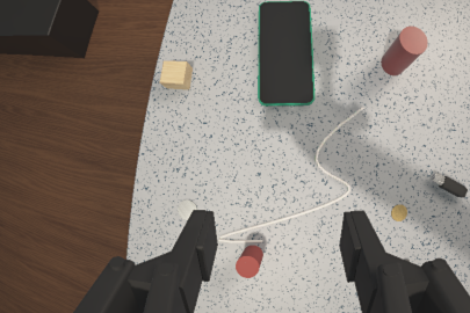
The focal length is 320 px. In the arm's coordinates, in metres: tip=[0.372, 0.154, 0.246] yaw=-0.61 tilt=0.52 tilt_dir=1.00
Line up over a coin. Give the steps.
Coin: at (186, 209)
Where the gripper would land: (285, 191)
Gap right in the image ≈ -0.122 m
Gap up in the image ≈ -0.024 m
Image right, in the arm's axes = (cos(yaw), sin(yaw)) = (cos(-0.61), sin(-0.61)) = (0.820, -0.573)
Image up, in the arm's axes = (-sin(yaw), cos(yaw)) = (0.573, 0.820)
Move = gap right * image right + gap up * image up = -0.122 * (0.820, -0.573) + (-0.024) * (0.573, 0.820) = (-0.114, 0.050) m
New position = tip + move = (0.372, 0.154) + (-0.114, 0.050) = (0.258, 0.204) m
Length of the move = sqrt((-0.114)^2 + 0.050^2) = 0.124 m
Lined up to begin with (within 0.02 m)? 0.124 >= 0.02, so no
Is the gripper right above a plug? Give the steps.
Plug: at (449, 184)
Where the gripper would land: (285, 191)
Gap right in the image ≈ 0.206 m
Gap up in the image ≈ 0.001 m
Image right, in the arm's axes = (cos(yaw), sin(yaw)) = (cos(-0.61), sin(-0.61)) = (0.820, -0.573)
Image up, in the arm's axes = (-sin(yaw), cos(yaw)) = (0.573, 0.820)
Move = gap right * image right + gap up * image up = 0.206 * (0.820, -0.573) + 0.001 * (0.573, 0.820) = (0.169, -0.117) m
New position = tip + move = (0.372, 0.154) + (0.169, -0.117) = (0.541, 0.037) m
Length of the move = sqrt(0.169^2 + (-0.117)^2) = 0.206 m
Lined up (within 0.02 m)? 0.206 >= 0.02, so no
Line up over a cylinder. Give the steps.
Cylinder: at (250, 261)
Where the gripper would land: (285, 191)
Gap right in the image ≈ -0.036 m
Gap up in the image ≈ -0.072 m
Image right, in the arm's axes = (cos(yaw), sin(yaw)) = (cos(-0.61), sin(-0.61)) = (0.820, -0.573)
Image up, in the arm's axes = (-sin(yaw), cos(yaw)) = (0.573, 0.820)
Move = gap right * image right + gap up * image up = -0.036 * (0.820, -0.573) + (-0.072) * (0.573, 0.820) = (-0.071, -0.038) m
New position = tip + move = (0.372, 0.154) + (-0.071, -0.038) = (0.301, 0.116) m
Length of the move = sqrt((-0.071)^2 + (-0.038)^2) = 0.081 m
Lined up to begin with (within 0.02 m)? 0.081 >= 0.02, so no
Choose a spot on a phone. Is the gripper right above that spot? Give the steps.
Phone: at (286, 55)
Where the gripper would land: (285, 191)
Gap right in the image ≈ 0.002 m
Gap up in the image ≈ 0.168 m
Image right, in the arm's axes = (cos(yaw), sin(yaw)) = (cos(-0.61), sin(-0.61)) = (0.820, -0.573)
Image up, in the arm's axes = (-sin(yaw), cos(yaw)) = (0.573, 0.820)
Move = gap right * image right + gap up * image up = 0.002 * (0.820, -0.573) + 0.168 * (0.573, 0.820) = (0.098, 0.137) m
New position = tip + move = (0.372, 0.154) + (0.098, 0.137) = (0.470, 0.291) m
Length of the move = sqrt(0.098^2 + 0.137^2) = 0.168 m
Lined up (within 0.02 m)? 0.168 >= 0.02, so no
